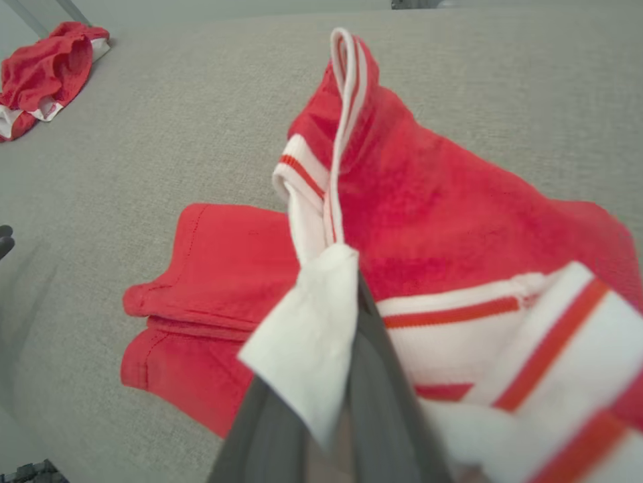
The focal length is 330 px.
<question>Can you tell if point x=416, y=35 is closer to the camera than point x=528, y=172? True or false?</question>
<answer>false</answer>
<question>Can you tell if point x=154, y=31 is closer to the camera than point x=562, y=239? True or false?</question>
<answer>false</answer>
<question>Can you tell if point x=542, y=27 is closer to the camera than point x=117, y=428? True or false?</question>
<answer>false</answer>
<question>Based on this photo, what's the distance between point x=117, y=428 and point x=542, y=27? Tell me briefly.</question>
<answer>Around 43.4 cm, point to point.</answer>
<question>Depth reading at point x=146, y=19? Tell me briefly.</question>
<answer>It's 85.5 cm away.</answer>
<question>Now find how far point x=146, y=19 is from point x=528, y=172. Tell me briefly.</question>
<answer>Approximately 104.2 cm.</answer>
